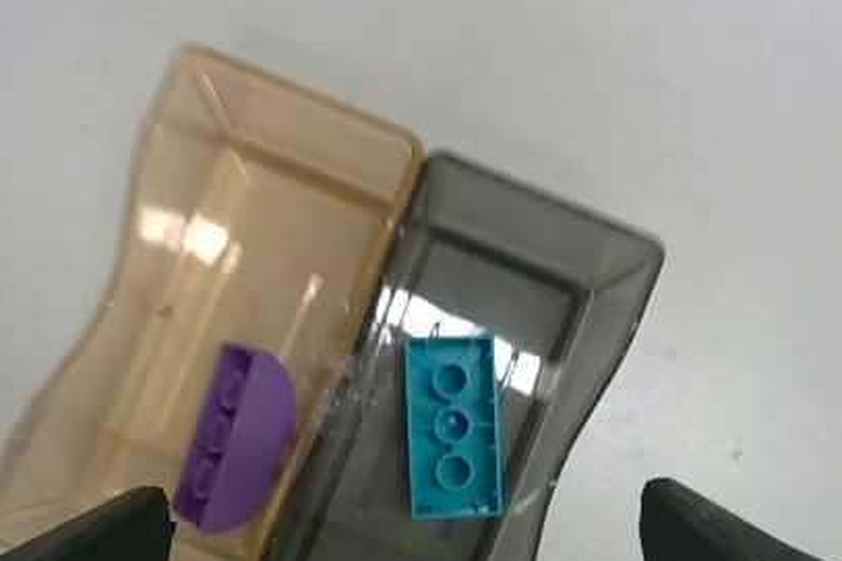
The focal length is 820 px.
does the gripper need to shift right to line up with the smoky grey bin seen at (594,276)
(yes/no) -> yes
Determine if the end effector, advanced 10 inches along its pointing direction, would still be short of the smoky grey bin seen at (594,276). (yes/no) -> no
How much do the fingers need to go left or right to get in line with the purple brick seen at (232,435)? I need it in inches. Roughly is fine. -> left 2 inches
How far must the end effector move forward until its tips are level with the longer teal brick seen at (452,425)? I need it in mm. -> 96 millimeters
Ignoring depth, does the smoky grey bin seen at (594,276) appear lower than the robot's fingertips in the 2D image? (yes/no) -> no
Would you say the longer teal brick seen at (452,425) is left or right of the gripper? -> right
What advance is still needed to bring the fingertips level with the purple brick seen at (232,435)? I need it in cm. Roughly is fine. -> 8 centimeters
